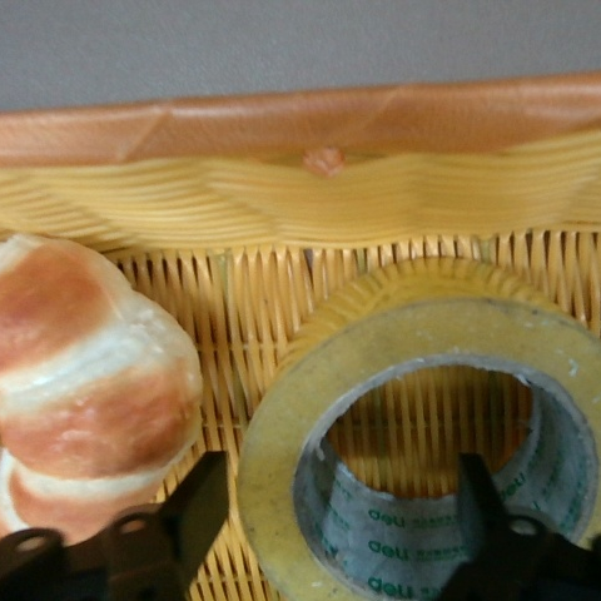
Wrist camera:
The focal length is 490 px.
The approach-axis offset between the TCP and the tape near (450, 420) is 0.016 meters.
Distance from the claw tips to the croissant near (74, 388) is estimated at 0.088 meters.
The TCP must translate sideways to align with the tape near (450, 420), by 0.039 meters right.
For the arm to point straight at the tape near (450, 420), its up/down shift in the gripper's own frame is 0.019 meters up.
